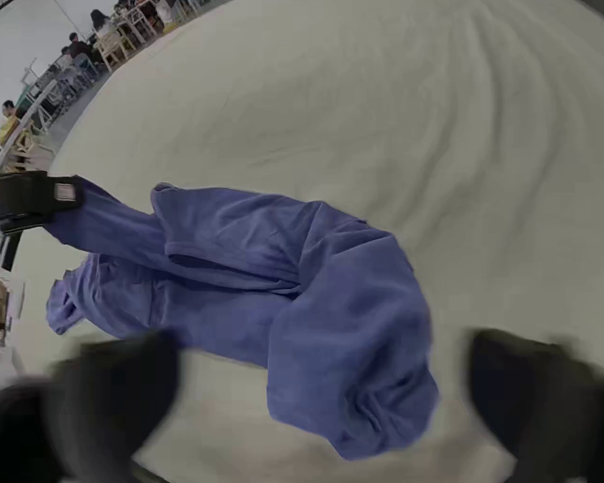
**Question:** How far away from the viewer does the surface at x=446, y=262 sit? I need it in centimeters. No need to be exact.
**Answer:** ~21 cm

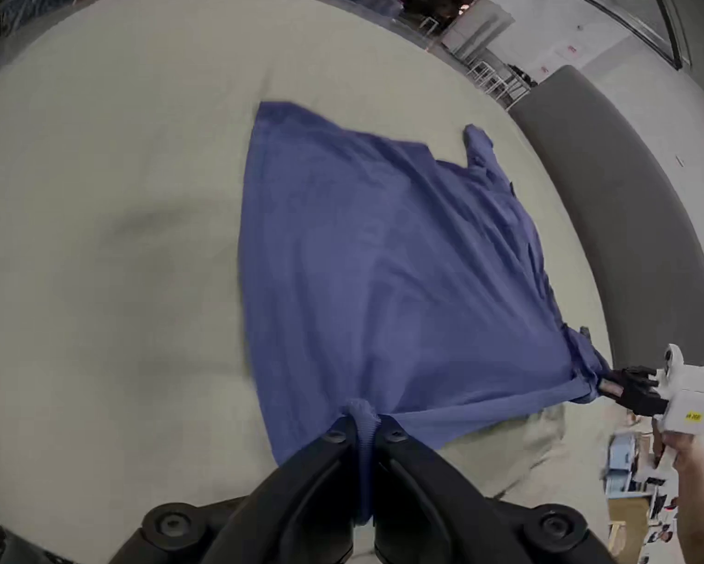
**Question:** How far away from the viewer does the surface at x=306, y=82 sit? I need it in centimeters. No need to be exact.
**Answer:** ~33 cm

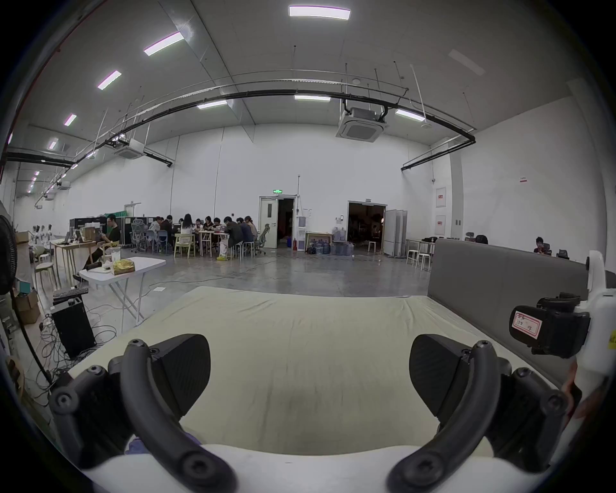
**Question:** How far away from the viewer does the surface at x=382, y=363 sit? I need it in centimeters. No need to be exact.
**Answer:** ~62 cm

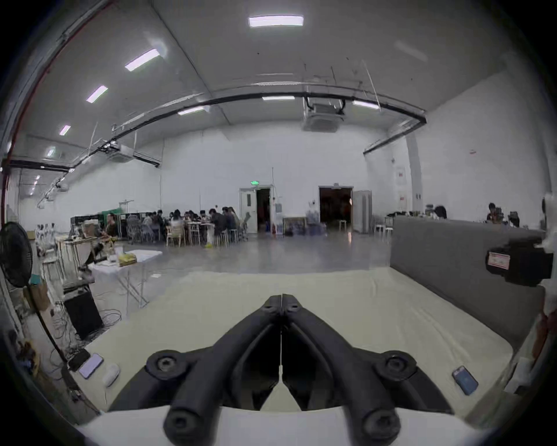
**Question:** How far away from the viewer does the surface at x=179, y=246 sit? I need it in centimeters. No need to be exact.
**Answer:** ~472 cm

